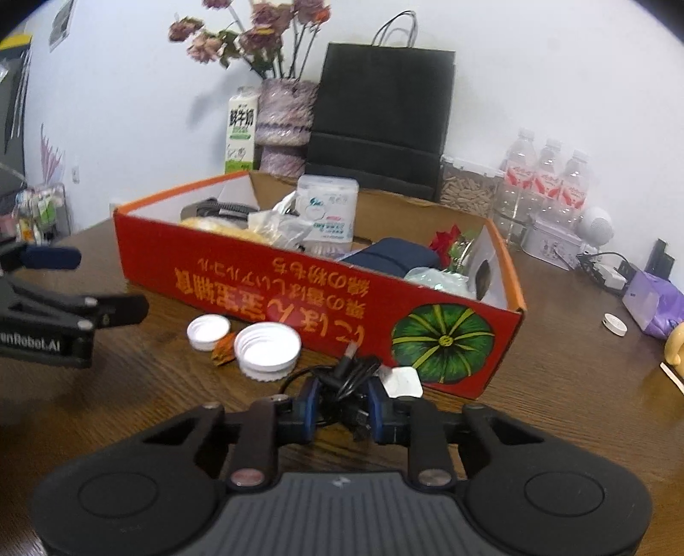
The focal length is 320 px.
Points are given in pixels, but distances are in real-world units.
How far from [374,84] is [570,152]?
1.403ft

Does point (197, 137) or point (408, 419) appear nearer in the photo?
point (408, 419)

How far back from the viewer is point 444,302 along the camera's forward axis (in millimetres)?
165

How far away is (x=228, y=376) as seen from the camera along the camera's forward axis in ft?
0.620

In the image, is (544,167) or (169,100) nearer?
(544,167)

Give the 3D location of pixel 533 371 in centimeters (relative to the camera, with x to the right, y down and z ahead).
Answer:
(15.9, 5.2, 22.8)

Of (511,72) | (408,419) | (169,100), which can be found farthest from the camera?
(169,100)

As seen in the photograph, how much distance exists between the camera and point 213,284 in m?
0.217

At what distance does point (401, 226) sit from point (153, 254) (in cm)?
28.3

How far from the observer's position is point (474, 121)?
535mm

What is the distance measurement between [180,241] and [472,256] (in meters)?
0.302

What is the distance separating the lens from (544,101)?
44.9 cm

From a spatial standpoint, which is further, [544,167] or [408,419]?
[544,167]

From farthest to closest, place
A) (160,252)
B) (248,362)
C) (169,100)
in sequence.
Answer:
(169,100) > (160,252) > (248,362)

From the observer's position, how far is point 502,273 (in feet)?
0.706

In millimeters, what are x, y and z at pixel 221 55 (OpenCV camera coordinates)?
(-252, -525, 465)

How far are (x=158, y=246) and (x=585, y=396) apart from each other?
1.223 ft

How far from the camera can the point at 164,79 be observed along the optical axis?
70.7 cm

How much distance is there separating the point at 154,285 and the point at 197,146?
763 millimetres

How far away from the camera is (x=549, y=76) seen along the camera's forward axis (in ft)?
1.363

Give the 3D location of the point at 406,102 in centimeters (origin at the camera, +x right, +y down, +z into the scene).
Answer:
(11.4, -37.0, 47.6)

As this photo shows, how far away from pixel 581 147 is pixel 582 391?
0.565 metres

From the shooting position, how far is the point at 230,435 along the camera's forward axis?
8.4cm
